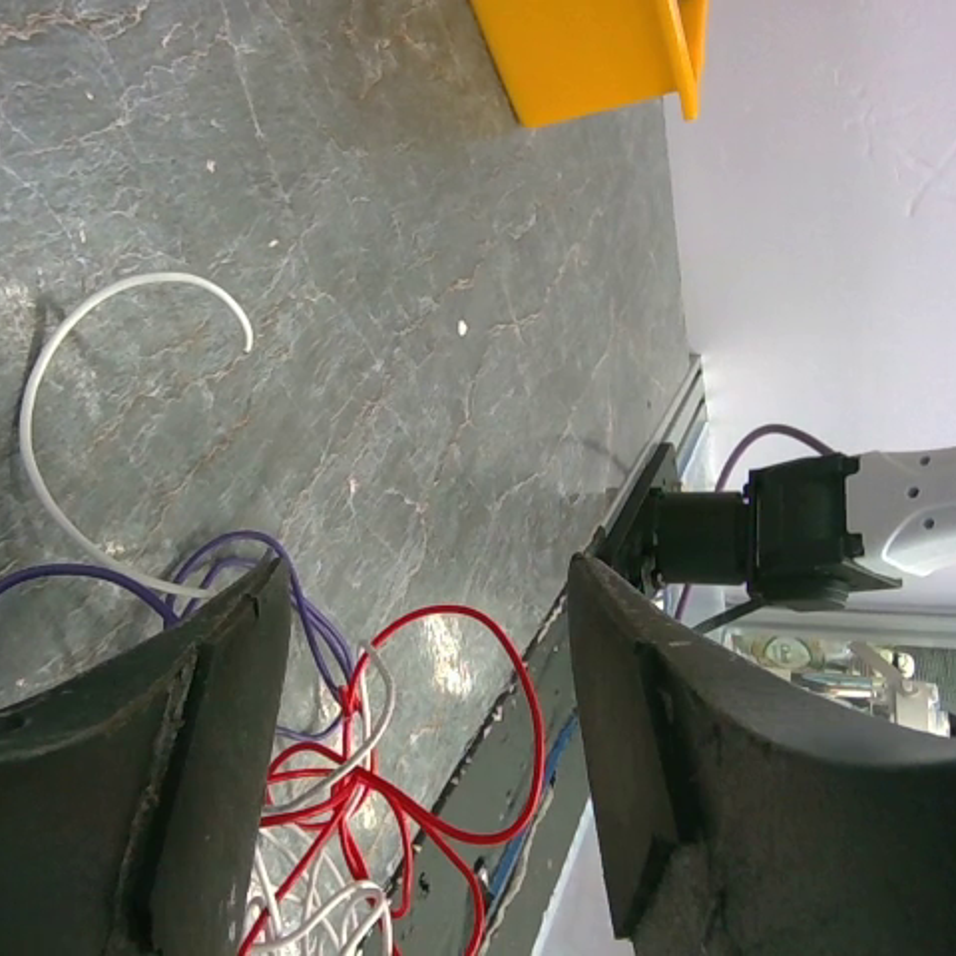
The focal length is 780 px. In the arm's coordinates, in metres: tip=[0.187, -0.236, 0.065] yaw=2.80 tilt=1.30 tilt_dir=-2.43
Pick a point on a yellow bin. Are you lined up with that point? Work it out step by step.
Yellow bin: at (574, 58)
Going straight down, the gripper lands at: (195, 582)
Gap right in the image: about 0.156 m
Gap up in the image: about 0.212 m
Image right, in the arm's axes = (cos(yaw), sin(yaw)) = (cos(2.80), sin(2.80)) = (-0.942, 0.335)
Image up, in the arm's axes = (-sin(yaw), cos(yaw)) = (-0.335, -0.942)
Move = gap right * image right + gap up * image up = 0.156 * (-0.942, 0.335) + 0.212 * (-0.335, -0.942) = (-0.218, -0.147) m
Target = tip + move = (0.187, -0.236) + (-0.218, -0.147) = (-0.031, -0.383) m
Distance to move = sqrt((-0.218)^2 + (-0.147)^2) = 0.263 m
Lined up (within 0.02 m)? 0.263 >= 0.02, so no
